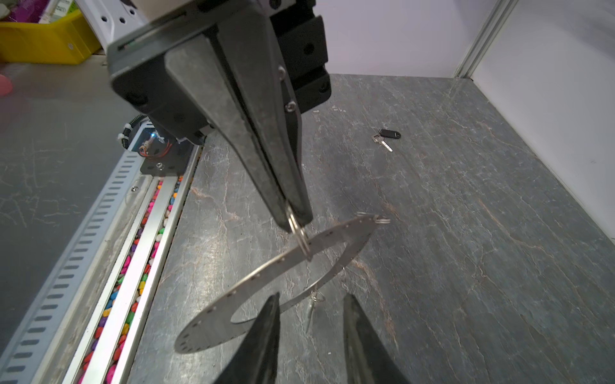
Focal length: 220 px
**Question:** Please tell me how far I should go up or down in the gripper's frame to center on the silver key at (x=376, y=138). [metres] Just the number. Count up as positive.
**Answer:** -0.04

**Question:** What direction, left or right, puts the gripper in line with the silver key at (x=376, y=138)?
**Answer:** right

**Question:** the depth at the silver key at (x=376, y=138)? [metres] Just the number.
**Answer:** 0.47

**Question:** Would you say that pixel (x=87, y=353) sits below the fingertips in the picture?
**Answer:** yes

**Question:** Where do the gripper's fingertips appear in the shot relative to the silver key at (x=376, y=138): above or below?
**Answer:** below

